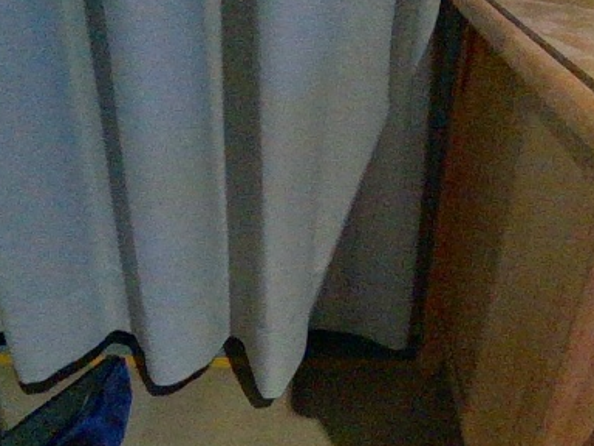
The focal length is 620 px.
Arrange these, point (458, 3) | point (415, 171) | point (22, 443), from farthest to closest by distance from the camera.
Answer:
point (415, 171) → point (458, 3) → point (22, 443)

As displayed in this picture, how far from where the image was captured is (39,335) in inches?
28.42

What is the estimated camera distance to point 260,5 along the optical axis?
1.792 ft

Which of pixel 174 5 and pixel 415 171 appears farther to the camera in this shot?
pixel 415 171

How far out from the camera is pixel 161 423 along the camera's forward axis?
777mm

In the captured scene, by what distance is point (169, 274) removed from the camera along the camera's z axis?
0.688 meters

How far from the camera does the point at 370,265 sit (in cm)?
76.0

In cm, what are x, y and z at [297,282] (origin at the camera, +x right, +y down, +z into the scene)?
(0.1, 6.8, 69.7)

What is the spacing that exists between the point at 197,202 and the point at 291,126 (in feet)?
0.450

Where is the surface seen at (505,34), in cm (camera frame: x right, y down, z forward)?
(13.7, -12.4, 40.8)

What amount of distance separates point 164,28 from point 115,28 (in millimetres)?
42

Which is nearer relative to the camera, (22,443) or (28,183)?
(22,443)

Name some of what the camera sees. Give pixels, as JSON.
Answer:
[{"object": "honey-coloured wooden nightstand", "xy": [549, 229]}]

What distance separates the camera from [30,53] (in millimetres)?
589

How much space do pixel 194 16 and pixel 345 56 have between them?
156 mm

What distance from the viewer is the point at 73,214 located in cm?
69.2

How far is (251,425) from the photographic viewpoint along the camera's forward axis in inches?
30.41

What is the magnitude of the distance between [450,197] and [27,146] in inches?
17.03
